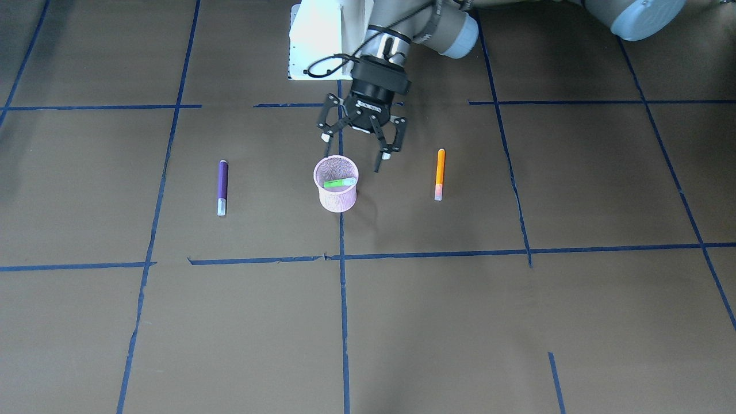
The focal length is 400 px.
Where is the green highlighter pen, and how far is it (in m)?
(334, 183), 0.855 m
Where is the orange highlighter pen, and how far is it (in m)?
(439, 179), 0.914 m
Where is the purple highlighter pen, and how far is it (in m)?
(223, 165), 0.900 m
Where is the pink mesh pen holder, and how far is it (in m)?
(336, 181), 0.847 m
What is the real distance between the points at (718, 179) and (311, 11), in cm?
107.1
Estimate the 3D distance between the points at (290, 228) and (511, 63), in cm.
73.9
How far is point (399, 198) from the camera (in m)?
0.891
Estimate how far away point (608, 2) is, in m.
0.749
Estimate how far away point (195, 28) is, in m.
1.074
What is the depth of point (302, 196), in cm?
88.5
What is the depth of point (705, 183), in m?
0.952
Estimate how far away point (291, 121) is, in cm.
97.1
